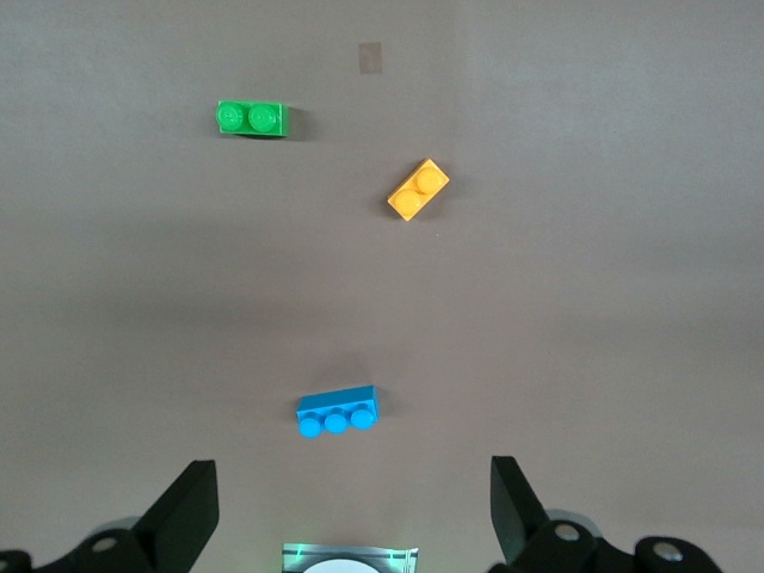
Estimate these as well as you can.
- What direction, left or right, puts the gripper in line with the block at (x=427, y=178)? Use a full sentence.
- With respect to the fingers, the block at (x=427, y=178) is located on the right.
- How far do you have to raise or lower the gripper, in its own frame, to point straight at the block at (x=427, y=178)? Use a full sentence.
- The up/down offset of the block at (x=427, y=178) from the tool axis, in the gripper's own frame, is 15.1 cm up.
- How much approach distance remains between the fingertips and the block at (x=427, y=178)? Use a full sentence.
- For the fingertips to be even with the block at (x=427, y=178), the arm must advance 32.8 cm.
